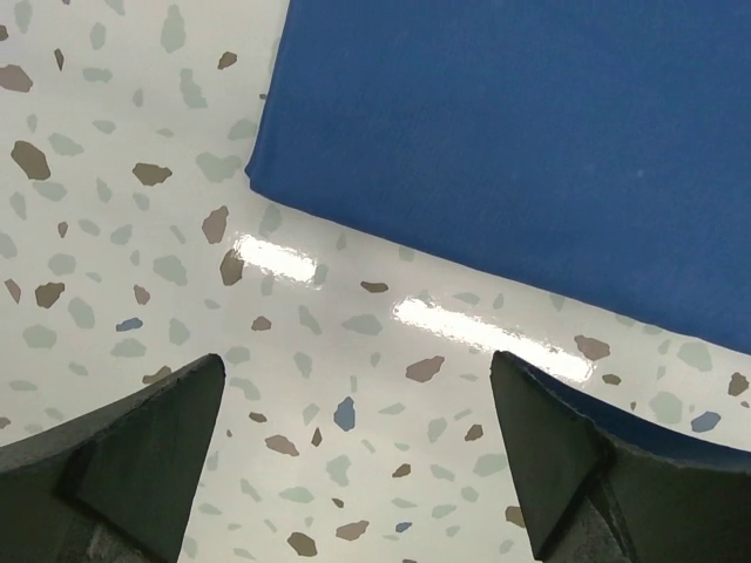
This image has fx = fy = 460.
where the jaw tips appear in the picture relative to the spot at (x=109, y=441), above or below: Above
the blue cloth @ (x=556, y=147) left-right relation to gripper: Right
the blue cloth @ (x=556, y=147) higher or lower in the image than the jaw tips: Higher
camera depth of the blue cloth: 212 mm
